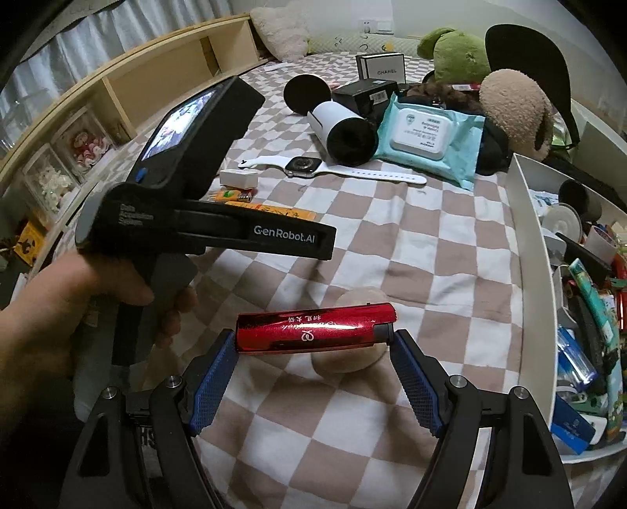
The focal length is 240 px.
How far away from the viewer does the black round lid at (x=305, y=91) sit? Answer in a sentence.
In this image, the depth of the black round lid at (x=305, y=91) is roughly 38.0 cm.
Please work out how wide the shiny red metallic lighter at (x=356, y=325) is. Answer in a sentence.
For the shiny red metallic lighter at (x=356, y=325), the width is 2.0 cm.
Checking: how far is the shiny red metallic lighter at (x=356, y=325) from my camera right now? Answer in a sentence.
The picture puts the shiny red metallic lighter at (x=356, y=325) at a depth of 11.0 cm.
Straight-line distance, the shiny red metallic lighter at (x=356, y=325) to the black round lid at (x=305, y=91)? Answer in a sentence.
The Euclidean distance from the shiny red metallic lighter at (x=356, y=325) to the black round lid at (x=305, y=91) measures 46.4 cm.
